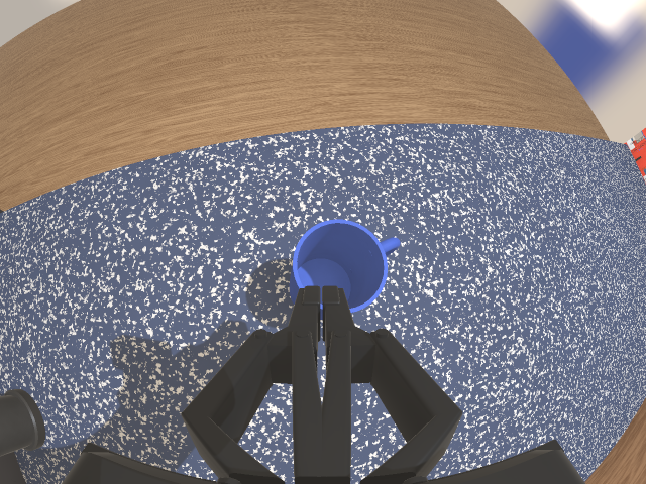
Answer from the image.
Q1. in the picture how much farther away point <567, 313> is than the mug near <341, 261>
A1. Point <567, 313> sits 46 mm further back.

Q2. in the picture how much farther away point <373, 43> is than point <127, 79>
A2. Point <373, 43> sits 396 mm further back.

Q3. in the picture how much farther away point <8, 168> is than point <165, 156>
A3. Point <8, 168> sits 781 mm further back.

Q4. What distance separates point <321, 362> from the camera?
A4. It's about 285 mm away.

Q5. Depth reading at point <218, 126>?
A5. 1401 mm, roughly.

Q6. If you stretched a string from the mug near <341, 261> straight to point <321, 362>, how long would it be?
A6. Looks like 111 mm.

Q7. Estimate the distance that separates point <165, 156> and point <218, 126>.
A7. 1240 mm or so.

